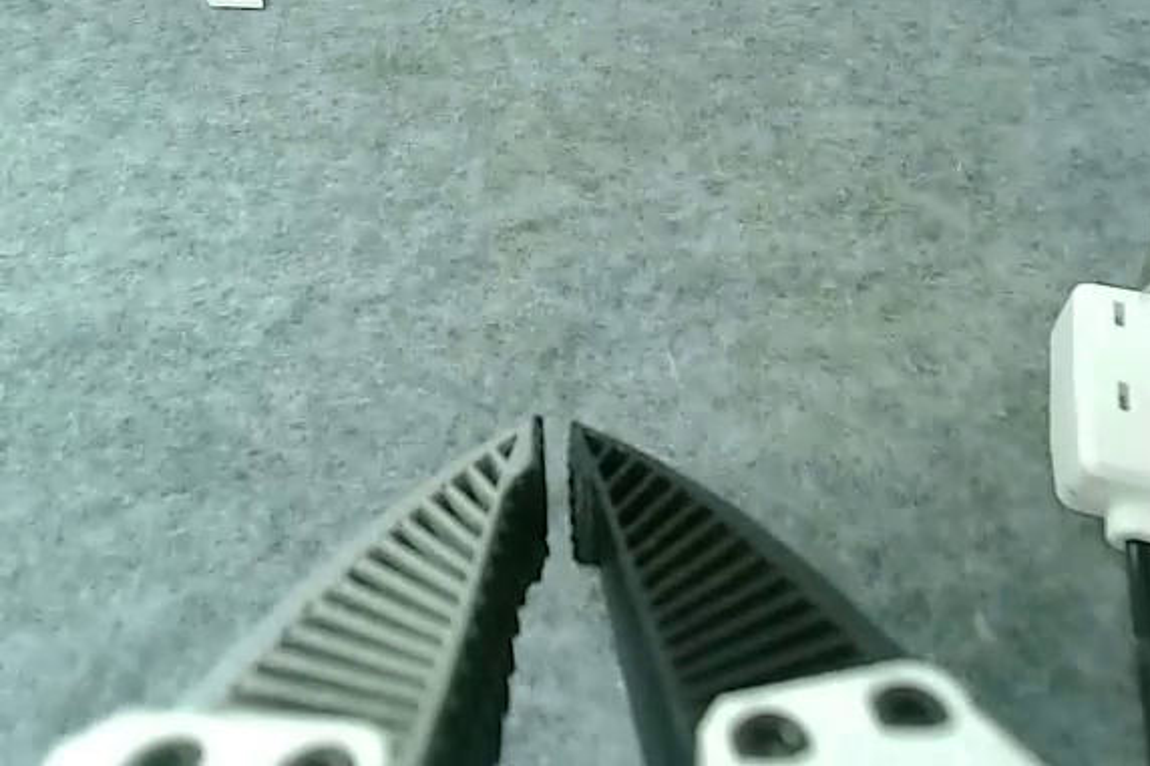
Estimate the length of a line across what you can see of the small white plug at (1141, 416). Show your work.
Physical size ≈ 5.4 cm
Edge pixels: (1141, 294), (1141, 539)
Size in the image = 539 - 294 = 245 px
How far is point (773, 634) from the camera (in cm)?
8.8
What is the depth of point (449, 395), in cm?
21.9
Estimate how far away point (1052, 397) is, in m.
0.200
